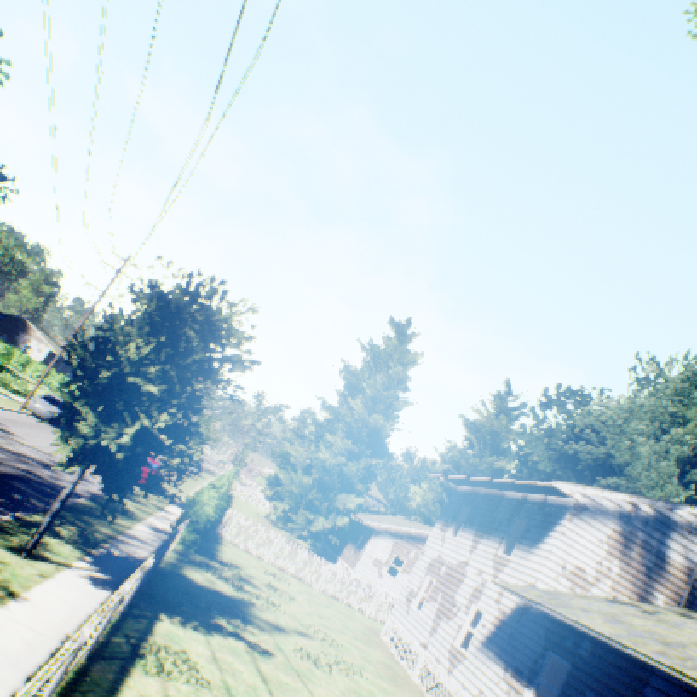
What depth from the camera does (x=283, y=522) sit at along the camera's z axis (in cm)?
4338

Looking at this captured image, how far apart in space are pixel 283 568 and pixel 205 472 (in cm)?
4952

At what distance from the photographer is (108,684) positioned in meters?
8.28

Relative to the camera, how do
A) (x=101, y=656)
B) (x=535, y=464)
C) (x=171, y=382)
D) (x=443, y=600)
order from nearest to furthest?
(x=101, y=656) < (x=171, y=382) < (x=443, y=600) < (x=535, y=464)

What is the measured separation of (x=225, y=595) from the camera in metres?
17.2

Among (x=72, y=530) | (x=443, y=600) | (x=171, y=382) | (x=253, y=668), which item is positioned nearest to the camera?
(x=171, y=382)

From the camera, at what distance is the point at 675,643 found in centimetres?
1074

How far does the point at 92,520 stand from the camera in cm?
1735

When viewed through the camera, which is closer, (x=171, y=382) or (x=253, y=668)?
(x=171, y=382)

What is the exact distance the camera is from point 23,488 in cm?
1728

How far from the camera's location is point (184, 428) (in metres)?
12.2

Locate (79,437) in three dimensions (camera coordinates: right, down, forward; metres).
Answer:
(-5.46, 1.89, 11.32)

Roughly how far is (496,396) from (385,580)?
19.3 metres

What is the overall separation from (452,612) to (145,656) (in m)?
12.9

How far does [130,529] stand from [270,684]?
9349mm

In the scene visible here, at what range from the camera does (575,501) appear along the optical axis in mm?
16583

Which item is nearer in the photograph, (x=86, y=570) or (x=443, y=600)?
(x=86, y=570)

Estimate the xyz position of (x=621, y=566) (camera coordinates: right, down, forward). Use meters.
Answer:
(8.81, 7.08, 16.42)

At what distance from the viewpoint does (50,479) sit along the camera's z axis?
807 inches

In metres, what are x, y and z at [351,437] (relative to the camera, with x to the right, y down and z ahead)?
(0.41, 7.76, 45.50)

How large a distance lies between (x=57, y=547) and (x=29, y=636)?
5.11m

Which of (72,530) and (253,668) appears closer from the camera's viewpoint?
(253,668)

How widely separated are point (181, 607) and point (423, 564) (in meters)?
13.5
